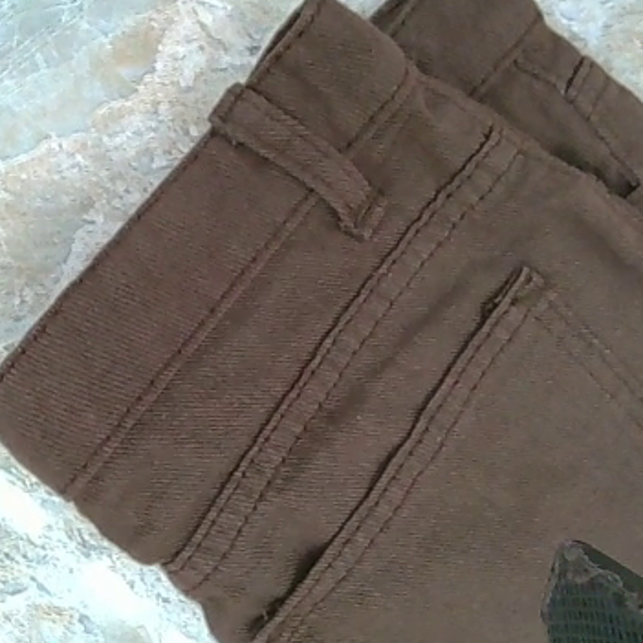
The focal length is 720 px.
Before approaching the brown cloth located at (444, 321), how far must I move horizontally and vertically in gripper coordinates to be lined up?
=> Shift 2.4 in right and 0.9 in down.
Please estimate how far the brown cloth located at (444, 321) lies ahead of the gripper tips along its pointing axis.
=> 5.2 in forward.
